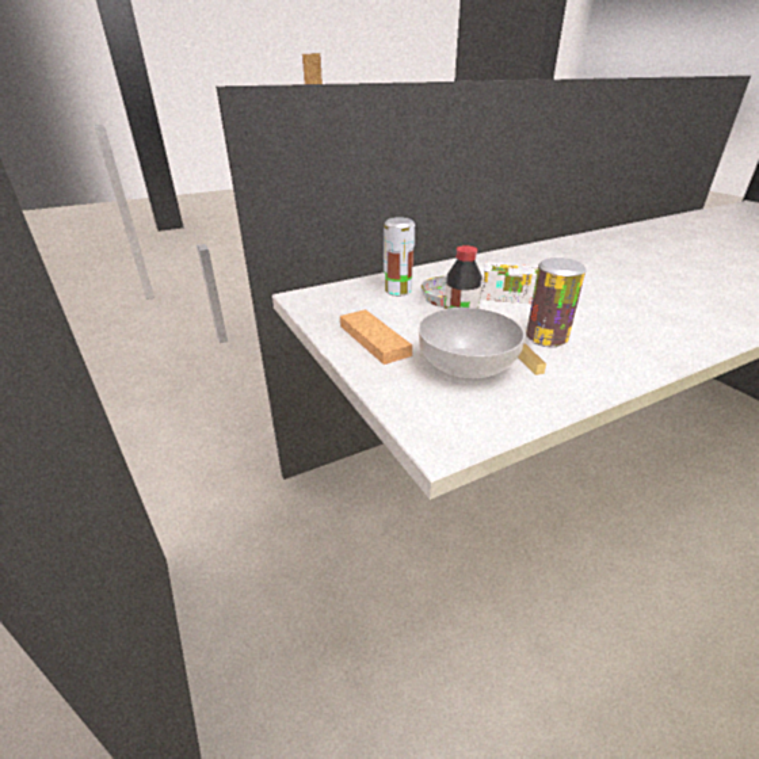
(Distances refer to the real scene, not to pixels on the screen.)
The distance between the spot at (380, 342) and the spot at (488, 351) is 163 mm.
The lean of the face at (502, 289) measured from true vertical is 0 deg.
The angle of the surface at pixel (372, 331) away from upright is 89 deg.
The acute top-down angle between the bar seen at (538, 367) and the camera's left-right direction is 75 deg.
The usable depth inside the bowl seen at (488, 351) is 53 mm.
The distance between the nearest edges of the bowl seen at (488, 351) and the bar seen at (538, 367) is 14 mm.
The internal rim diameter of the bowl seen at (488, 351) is 142 mm.
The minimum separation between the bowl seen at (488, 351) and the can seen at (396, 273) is 181 mm.
